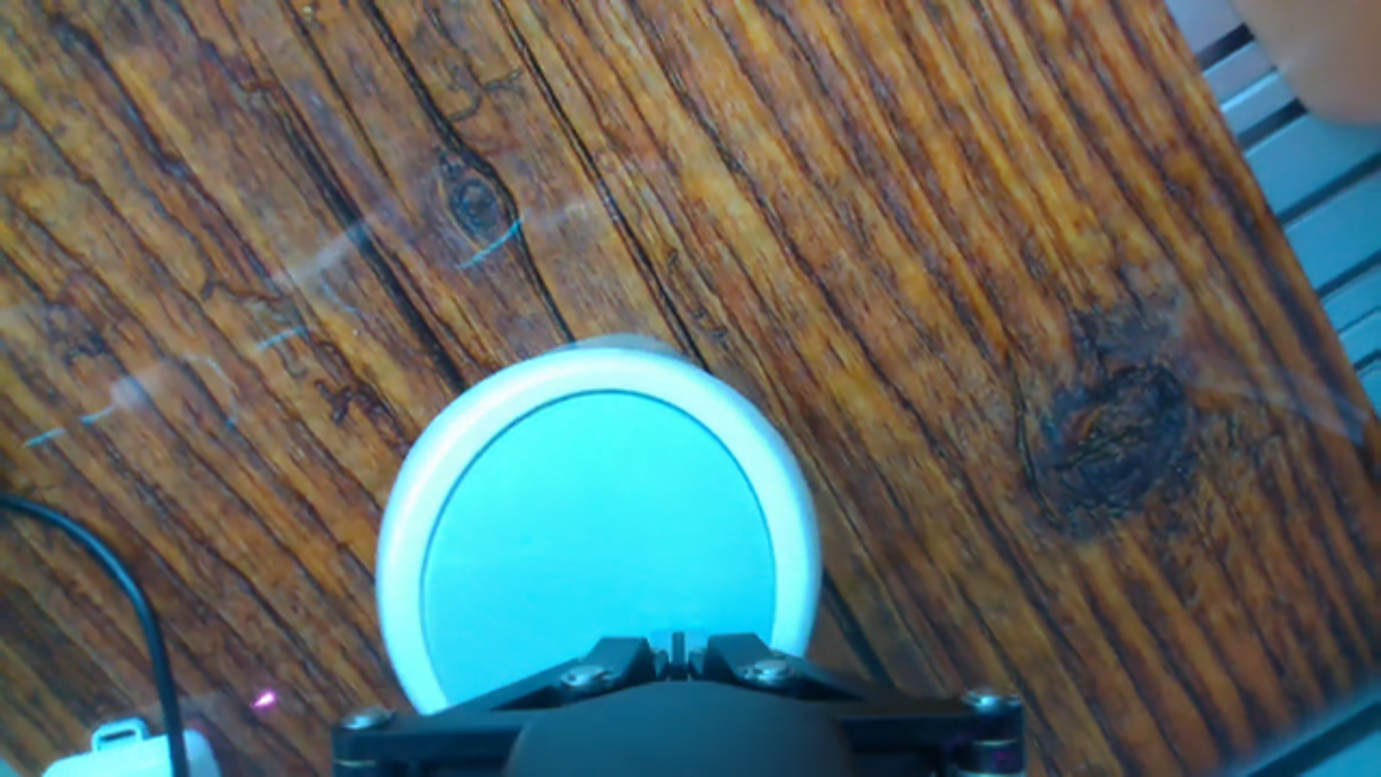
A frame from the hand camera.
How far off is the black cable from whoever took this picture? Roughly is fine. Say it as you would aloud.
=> four hundred nineteen millimetres
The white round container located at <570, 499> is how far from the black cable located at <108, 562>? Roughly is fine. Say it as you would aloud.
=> two hundred sixty-three millimetres
